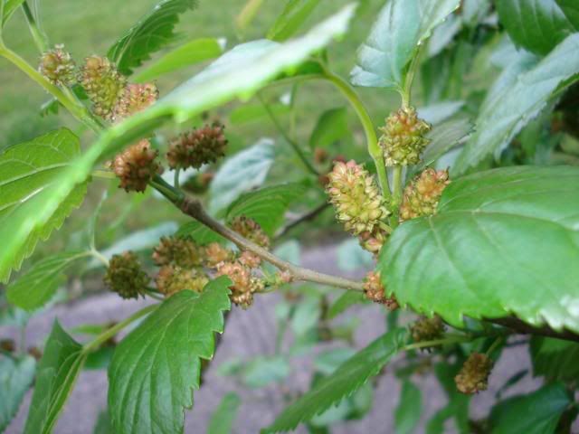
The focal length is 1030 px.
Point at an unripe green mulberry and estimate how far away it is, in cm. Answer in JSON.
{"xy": [355, 198], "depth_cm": 27.3}
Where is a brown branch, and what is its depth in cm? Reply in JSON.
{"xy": [265, 254], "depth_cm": 29.1}
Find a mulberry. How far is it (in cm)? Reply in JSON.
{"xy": [197, 147], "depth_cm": 30.5}
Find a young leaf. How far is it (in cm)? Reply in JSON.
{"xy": [180, 59], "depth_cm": 36.9}
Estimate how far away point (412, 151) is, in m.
0.28
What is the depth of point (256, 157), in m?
0.49
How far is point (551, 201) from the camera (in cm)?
24.4
